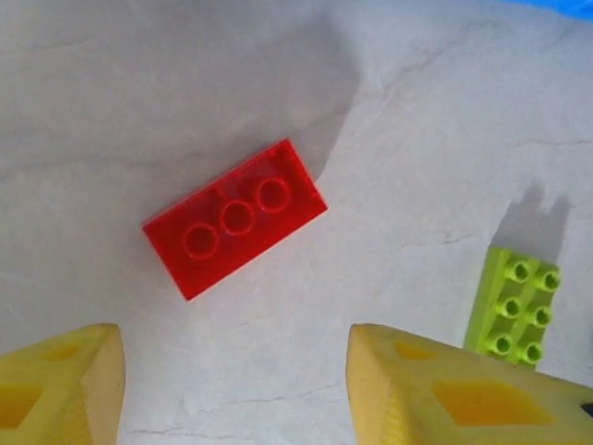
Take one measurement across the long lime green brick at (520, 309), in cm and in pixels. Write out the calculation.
Physical size: about 3.3 cm
Edges: (477, 298), (551, 317)
Size in pixels = sqrt((551 - 477)^2 + (317 - 298)^2) = 76 px
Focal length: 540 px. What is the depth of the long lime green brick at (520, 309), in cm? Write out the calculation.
Distance from the camera = focal length * physical size / size in pixels = 540 * 3.3 / 76 = 23.4 cm
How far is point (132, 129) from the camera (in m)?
0.21
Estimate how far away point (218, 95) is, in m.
0.22
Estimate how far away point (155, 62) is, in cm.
21.7
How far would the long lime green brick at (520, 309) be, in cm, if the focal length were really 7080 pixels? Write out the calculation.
Distance from the camera = focal length * physical size / size in pixels = 7080 * 3.3 / 76 = 307.4 cm
